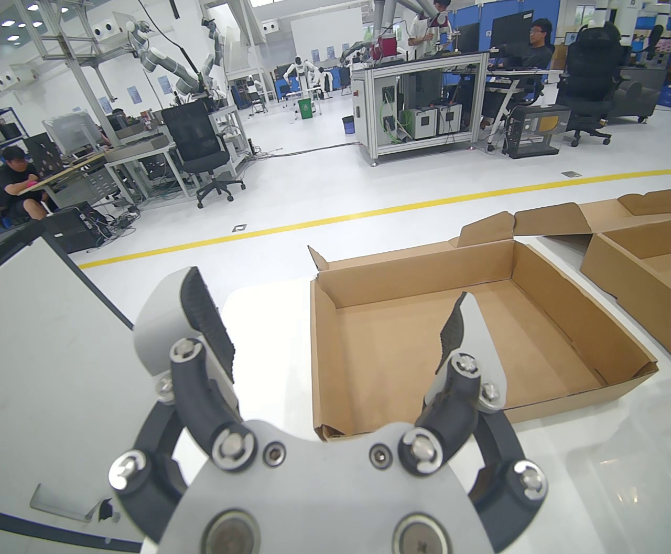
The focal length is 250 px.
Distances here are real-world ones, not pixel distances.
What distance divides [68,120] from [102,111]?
45.0 centimetres

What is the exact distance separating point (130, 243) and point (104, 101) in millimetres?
2978

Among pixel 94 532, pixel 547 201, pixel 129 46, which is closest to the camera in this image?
pixel 94 532

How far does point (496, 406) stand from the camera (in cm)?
7.8

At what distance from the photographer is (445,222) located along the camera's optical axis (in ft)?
5.96

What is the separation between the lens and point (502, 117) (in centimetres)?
265.2

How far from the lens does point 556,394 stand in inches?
10.06

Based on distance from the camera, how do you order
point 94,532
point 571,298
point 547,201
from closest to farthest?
point 571,298 < point 94,532 < point 547,201

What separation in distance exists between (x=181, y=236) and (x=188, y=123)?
1.35 meters

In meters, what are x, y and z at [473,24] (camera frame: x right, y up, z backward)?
(1.633, 2.858, -2.533)

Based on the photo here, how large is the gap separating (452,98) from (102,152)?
4502 millimetres

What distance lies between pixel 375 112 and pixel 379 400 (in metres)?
3.05

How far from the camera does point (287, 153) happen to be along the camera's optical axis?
3.83 m

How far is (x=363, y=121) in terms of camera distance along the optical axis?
111.20 inches

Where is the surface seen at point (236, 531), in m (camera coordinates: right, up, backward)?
(-0.018, -0.051, -0.047)

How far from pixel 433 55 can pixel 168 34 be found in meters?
3.62

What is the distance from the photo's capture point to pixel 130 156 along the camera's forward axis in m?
2.91

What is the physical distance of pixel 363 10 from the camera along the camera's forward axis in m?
4.63

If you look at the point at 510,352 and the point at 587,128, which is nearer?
the point at 510,352

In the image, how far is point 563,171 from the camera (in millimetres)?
2092

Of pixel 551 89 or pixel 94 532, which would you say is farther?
pixel 551 89

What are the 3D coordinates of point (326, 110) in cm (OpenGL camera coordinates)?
(-1.4, 378.2, -547.7)
